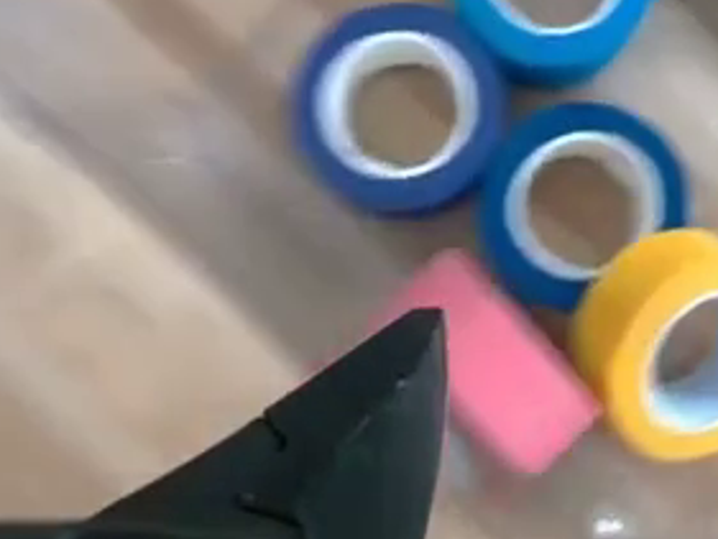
How much distance separates the camera from pixel (31, 60)?
1: 7.5 in
2: 11.1 in

2

Pixel (404, 305) or pixel (402, 52): which one is farther away from the camera?
1: pixel (404, 305)
2: pixel (402, 52)

2

What's the camera depth reading for pixel (244, 364)?
1: 18.3 in
2: 10.6 in

2

Give me the range from the camera to pixel (440, 481).
1: 4.3 in
2: 15.9 in
3: 6.6 in
4: 10.3 in

4

How far from the camera would you say pixel (256, 463) is?
1: 2.8 in
2: 1.8 in

1

Estimate how far from the lens pixel (703, 415) is.
1: 8.7 in
2: 4.0 in

1

Estimate the true distance between pixel (256, 463) and pixel (440, 481).
1: 5.2 in
2: 7.9 in
3: 3.4 in

2

